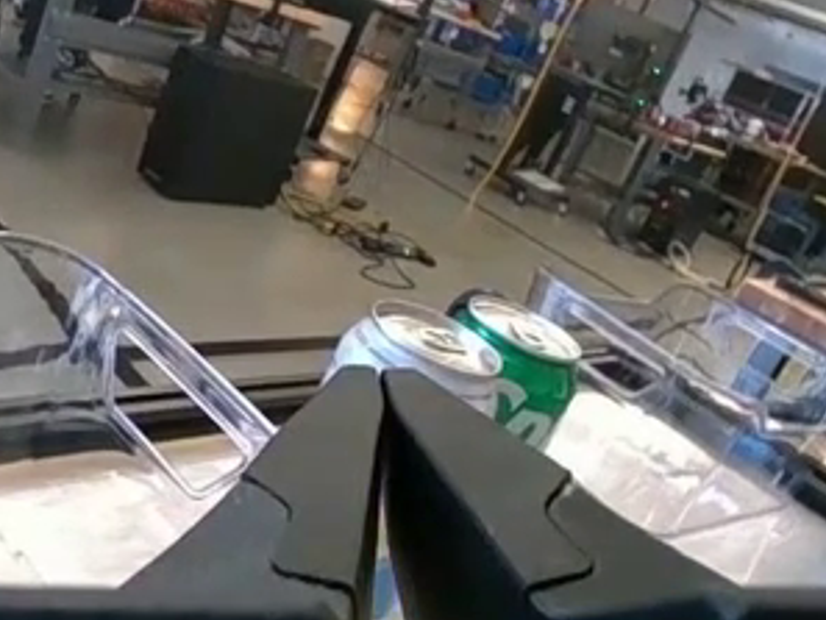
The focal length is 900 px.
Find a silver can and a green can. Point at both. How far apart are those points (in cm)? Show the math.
Silver can: pixel (404, 337), depth: about 34.1 cm
Green can: pixel (540, 354), depth: about 39.7 cm
Offset in the image plane: about 6.7 cm
Depth offset = 39.7 - 34.1 = 5.6 cm
Straight-line distance = sqrt(offset in the image plane^2 + depth offset^2) = sqrt(6.7^2 + 5.6^2) = 8.7 cm
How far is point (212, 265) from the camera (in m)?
3.23
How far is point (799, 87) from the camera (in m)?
4.38
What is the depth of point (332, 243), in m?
3.90
